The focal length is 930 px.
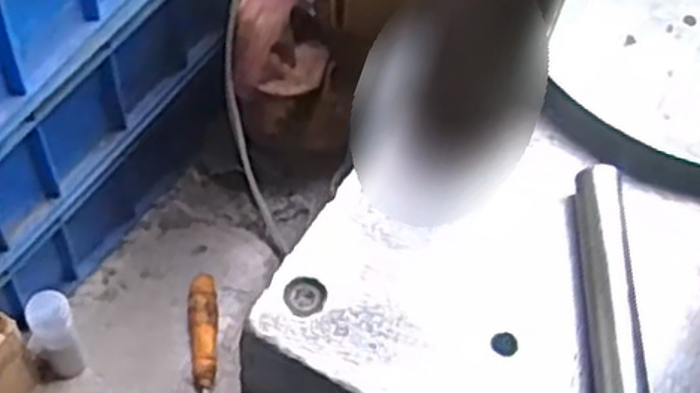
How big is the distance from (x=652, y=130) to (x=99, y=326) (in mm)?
606

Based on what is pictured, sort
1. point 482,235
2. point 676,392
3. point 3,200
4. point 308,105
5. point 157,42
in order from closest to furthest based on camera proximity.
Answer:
point 676,392, point 482,235, point 3,200, point 157,42, point 308,105

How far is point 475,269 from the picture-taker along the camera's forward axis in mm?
496

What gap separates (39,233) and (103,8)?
213 millimetres

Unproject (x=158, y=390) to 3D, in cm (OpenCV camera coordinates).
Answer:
(-18.6, 18.9, 89.3)

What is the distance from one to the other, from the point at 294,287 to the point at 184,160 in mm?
574

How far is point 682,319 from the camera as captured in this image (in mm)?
483

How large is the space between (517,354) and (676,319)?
0.088 m

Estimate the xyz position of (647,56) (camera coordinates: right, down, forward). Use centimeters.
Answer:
(17.3, -8.2, 55.7)

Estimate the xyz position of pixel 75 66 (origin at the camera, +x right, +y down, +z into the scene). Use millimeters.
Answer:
(-225, -106, 755)

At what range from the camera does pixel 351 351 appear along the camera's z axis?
1.489ft

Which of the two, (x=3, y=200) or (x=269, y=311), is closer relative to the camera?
(x=269, y=311)

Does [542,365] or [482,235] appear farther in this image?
[482,235]

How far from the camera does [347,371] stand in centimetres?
44.7

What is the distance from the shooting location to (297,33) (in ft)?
3.239

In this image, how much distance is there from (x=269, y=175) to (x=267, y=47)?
13.7 cm

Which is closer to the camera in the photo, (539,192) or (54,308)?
(539,192)

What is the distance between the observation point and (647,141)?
525 mm

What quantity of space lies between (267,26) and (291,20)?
0.026m

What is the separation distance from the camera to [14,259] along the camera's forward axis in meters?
0.809

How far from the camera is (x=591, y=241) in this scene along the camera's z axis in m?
0.484

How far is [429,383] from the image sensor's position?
451mm

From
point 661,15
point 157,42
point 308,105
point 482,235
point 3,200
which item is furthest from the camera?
point 308,105
